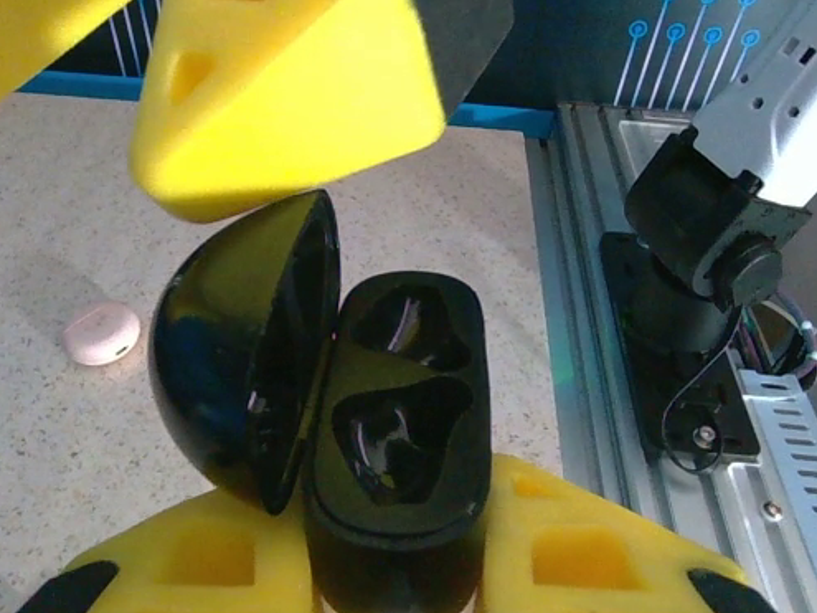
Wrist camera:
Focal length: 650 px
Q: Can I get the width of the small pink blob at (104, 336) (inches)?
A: 1.9
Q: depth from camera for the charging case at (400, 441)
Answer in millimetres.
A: 75
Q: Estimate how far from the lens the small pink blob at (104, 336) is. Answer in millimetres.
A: 416
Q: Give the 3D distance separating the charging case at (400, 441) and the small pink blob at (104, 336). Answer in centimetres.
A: 39.0
